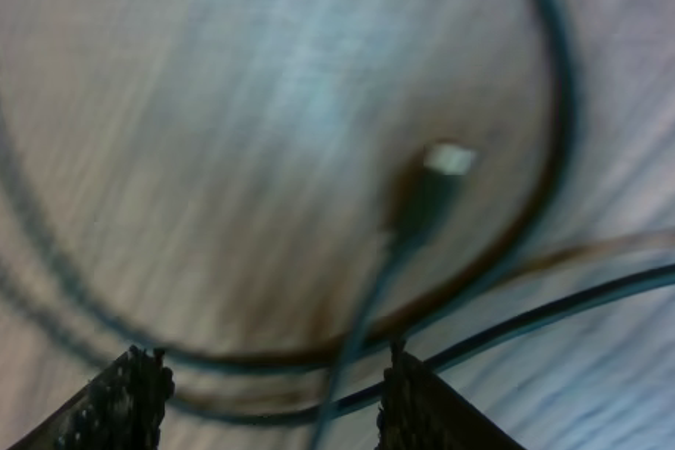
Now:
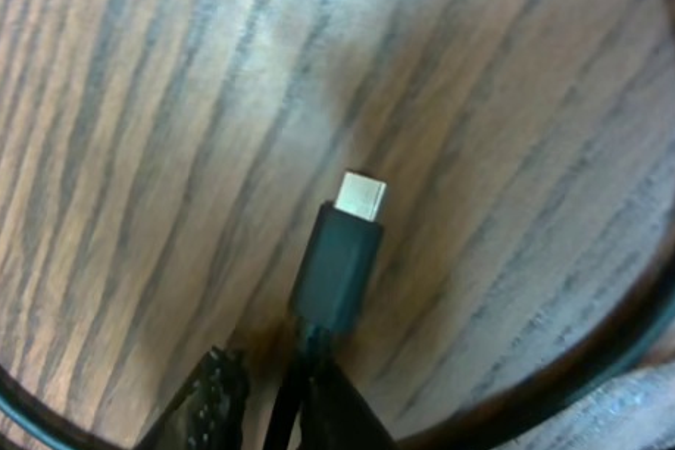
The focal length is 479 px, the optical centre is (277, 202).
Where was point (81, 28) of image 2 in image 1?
[176, 32]
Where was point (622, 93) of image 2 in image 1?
[517, 88]
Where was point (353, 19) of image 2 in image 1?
[355, 36]
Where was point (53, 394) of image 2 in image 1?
[123, 297]
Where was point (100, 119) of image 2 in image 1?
[183, 93]
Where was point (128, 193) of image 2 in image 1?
[197, 145]
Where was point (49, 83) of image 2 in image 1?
[149, 67]
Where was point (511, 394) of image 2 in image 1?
[450, 290]
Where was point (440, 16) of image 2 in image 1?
[409, 36]
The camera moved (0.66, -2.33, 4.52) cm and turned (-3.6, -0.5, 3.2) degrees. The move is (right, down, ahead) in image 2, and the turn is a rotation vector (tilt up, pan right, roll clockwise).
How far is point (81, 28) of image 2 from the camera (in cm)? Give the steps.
In image 1: (176, 32)
Lens distortion: small
With the camera's turn undone = (176, 32) rotated by (3.6, 0.5, -3.2) degrees = (168, 4)
Parallax in x = 168 - 81 = 87 px
Pixels from centre = 168 - 277 = -109 px
Depth = (focal length × move right - pixels from centre × move ahead) / parallax = (479 × 0.66 - (-109) × 4.52) / 87 = (316.14 - (-492.68)) / 87 = 808.82 / 87 = 9.3 cm
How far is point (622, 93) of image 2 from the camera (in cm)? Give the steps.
In image 1: (517, 88)
Lens distortion: small
With the camera's turn undone = (517, 88) rotated by (3.6, 0.5, -3.2) degrees = (519, 41)
Parallax in x = 519 - 622 = -103 px
Pixels from centre = 519 - 277 = 242 px
Depth = (focal length × move right - pixels from centre × move ahead) / parallax = (479 × 0.66 - 242 × 4.52) / (-103) = (316.14 - 1093.84) / (-103) = -777.7 / (-103) = 7.6 cm
